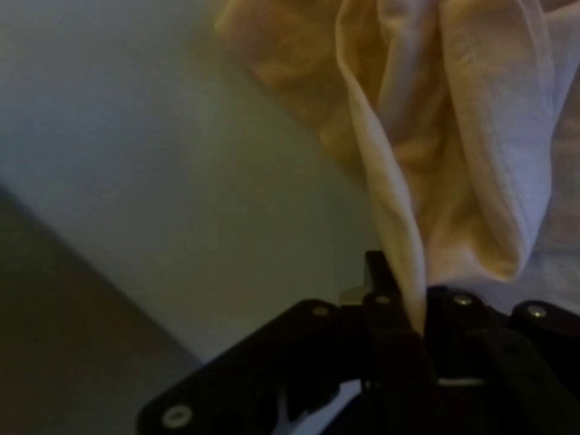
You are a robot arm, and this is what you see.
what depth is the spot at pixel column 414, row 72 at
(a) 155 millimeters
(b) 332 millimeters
a

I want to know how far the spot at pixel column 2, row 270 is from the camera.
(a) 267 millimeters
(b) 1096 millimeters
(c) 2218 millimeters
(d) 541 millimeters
a

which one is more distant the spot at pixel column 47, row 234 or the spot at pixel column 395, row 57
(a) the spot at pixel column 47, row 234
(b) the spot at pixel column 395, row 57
a

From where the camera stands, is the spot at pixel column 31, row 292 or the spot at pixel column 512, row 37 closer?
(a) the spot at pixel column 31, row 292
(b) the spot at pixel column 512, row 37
b

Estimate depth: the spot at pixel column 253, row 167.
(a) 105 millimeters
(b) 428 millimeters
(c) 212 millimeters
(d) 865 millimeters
c

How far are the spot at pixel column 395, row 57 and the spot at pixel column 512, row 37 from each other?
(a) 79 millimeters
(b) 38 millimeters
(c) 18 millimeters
b

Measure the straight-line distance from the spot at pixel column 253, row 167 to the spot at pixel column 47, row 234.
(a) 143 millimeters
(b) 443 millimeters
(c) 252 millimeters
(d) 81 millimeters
a

